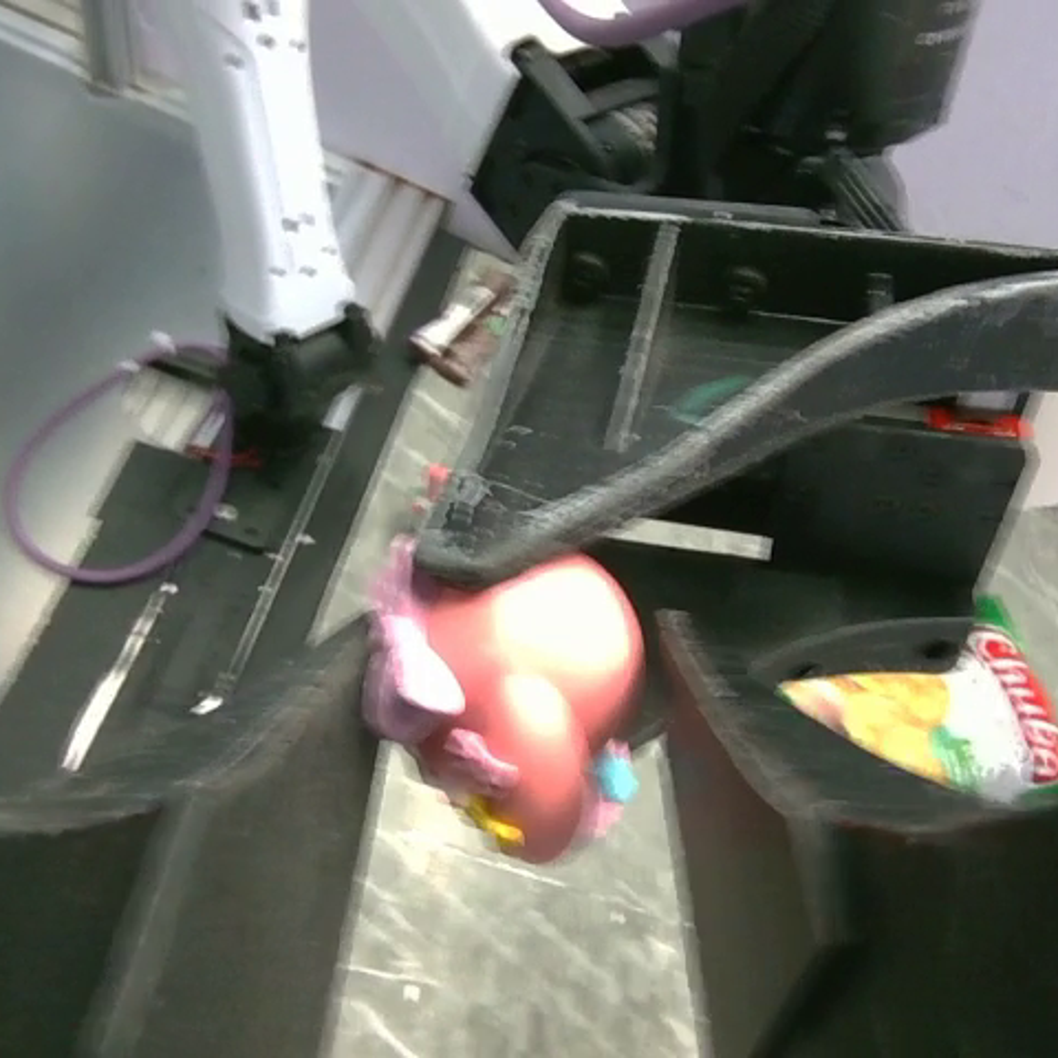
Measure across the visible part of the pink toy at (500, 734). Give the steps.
Real size ≈ 3.7 cm
Edges: (491, 834), (516, 579)
Apparent size = √((516 − 491)² + (834 − 579)²) = 256 px
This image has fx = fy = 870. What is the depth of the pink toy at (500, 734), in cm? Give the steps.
Distance = focal length × real size / apparent size = 870 × 3.7 / 256 = 12.6 cm
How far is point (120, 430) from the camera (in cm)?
60.7
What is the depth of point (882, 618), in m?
0.195
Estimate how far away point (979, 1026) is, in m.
0.042
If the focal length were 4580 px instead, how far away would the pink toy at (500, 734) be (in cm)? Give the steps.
Distance = focal length × real size / apparent size = 4580 × 3.7 / 256 = 66.2 cm
